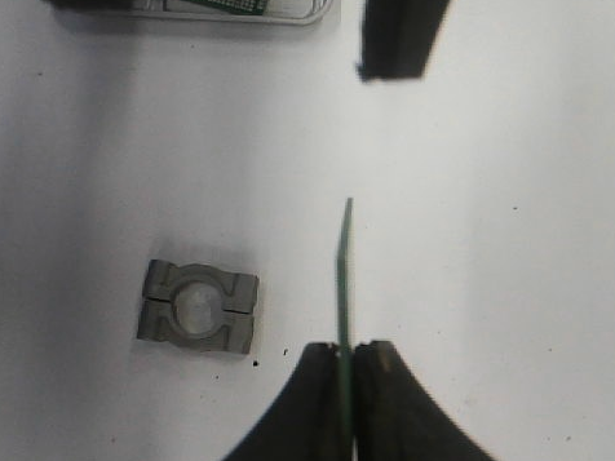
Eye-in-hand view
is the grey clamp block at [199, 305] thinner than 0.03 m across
no
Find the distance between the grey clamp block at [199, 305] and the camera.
0.305 m
